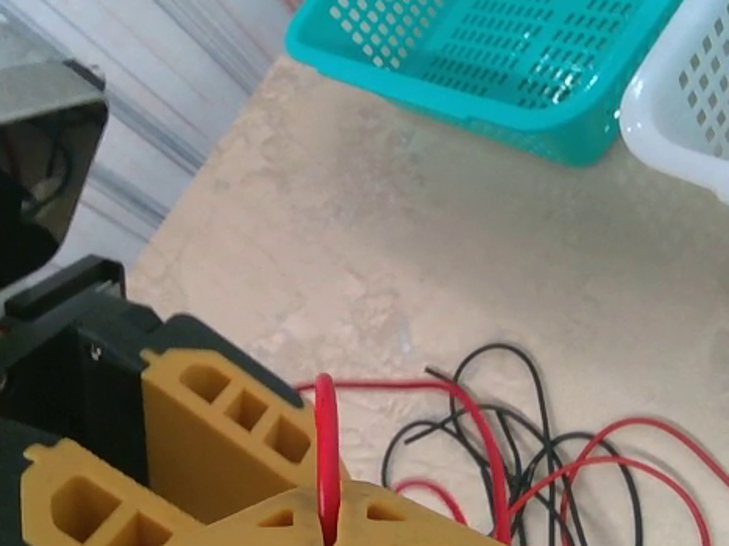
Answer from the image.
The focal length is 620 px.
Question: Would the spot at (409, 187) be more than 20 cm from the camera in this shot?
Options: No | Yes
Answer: Yes

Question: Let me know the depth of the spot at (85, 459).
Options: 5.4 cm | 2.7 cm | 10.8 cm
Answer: 10.8 cm

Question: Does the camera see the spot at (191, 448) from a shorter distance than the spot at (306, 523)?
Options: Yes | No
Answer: No

